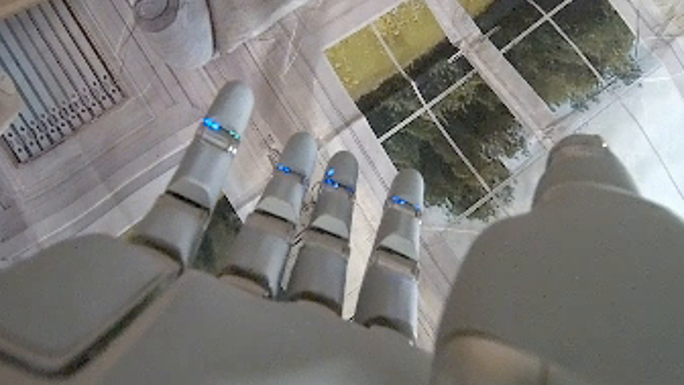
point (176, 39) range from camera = 55.6 centimetres
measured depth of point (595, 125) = 55.1 centimetres
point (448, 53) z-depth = 59.1 centimetres
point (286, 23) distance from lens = 57.7 centimetres
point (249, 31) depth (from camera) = 57.1 centimetres
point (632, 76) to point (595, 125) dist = 8.2 centimetres
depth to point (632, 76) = 56.8 centimetres
